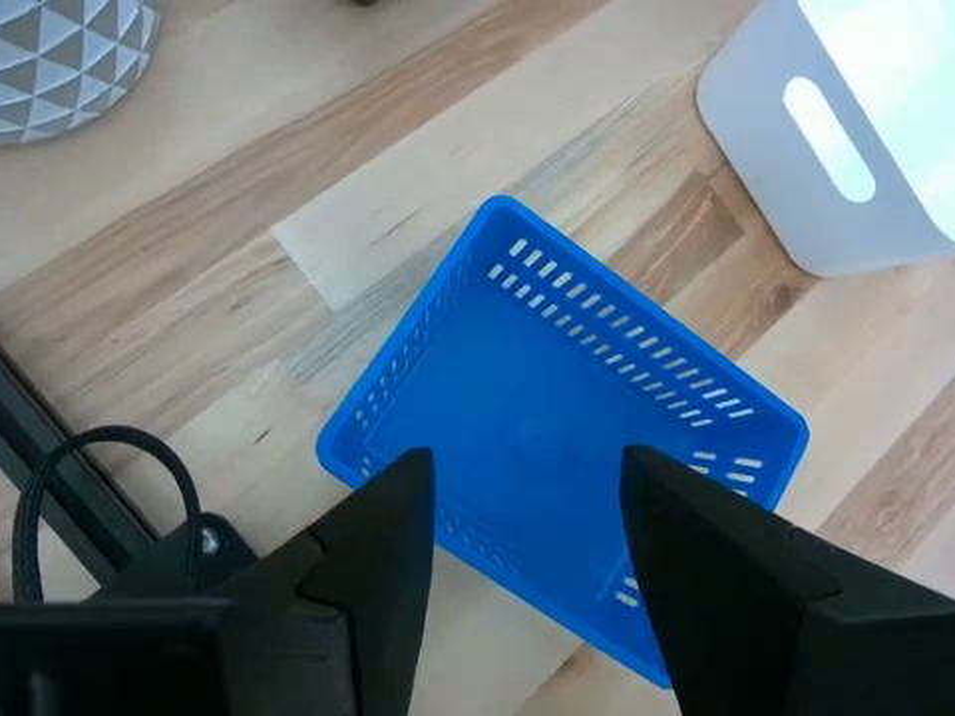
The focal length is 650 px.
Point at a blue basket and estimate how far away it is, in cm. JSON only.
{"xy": [562, 430], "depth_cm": 28.2}
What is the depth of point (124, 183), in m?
0.25
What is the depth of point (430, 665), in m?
0.26
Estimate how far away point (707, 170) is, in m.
0.32
